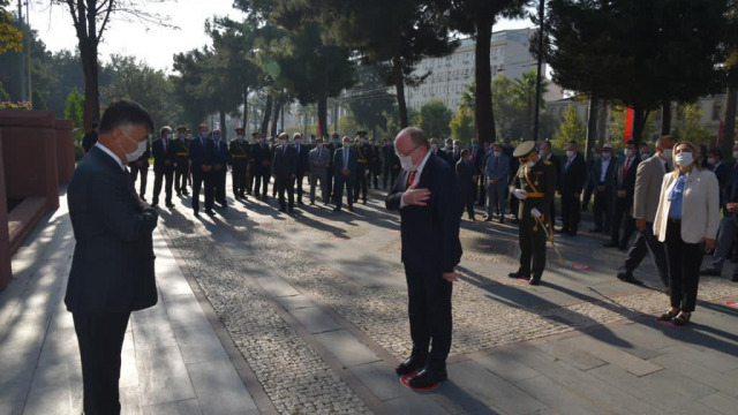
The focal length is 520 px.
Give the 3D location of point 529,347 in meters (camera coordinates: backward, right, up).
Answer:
(-5.01, 1.54, -1.34)

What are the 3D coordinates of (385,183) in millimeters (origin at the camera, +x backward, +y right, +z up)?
(-22094, 706, 998)

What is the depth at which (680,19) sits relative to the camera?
15.0 meters

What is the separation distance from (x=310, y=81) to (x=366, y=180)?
20.2 m

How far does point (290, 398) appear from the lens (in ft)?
12.8

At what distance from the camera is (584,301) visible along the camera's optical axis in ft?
21.7

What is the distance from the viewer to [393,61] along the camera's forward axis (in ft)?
86.2

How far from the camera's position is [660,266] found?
6.83 metres

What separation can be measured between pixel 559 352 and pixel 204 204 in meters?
11.0

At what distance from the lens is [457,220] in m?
3.96

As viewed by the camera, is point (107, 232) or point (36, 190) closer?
point (107, 232)

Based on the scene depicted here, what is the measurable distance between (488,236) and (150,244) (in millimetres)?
9032

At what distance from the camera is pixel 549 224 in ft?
23.9

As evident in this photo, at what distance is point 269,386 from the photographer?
4.09 metres

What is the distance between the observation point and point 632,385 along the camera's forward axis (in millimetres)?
4242

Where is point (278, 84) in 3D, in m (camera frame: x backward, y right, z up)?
(-35.94, -6.21, 8.43)

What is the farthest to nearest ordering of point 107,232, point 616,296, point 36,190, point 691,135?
1. point 691,135
2. point 36,190
3. point 616,296
4. point 107,232

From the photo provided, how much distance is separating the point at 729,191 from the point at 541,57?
40.8ft

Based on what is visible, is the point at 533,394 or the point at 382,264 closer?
the point at 533,394

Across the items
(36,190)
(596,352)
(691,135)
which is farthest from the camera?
(691,135)

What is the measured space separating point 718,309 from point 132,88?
185 feet

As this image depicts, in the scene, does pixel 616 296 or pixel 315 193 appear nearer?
pixel 616 296

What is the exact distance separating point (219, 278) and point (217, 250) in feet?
6.19
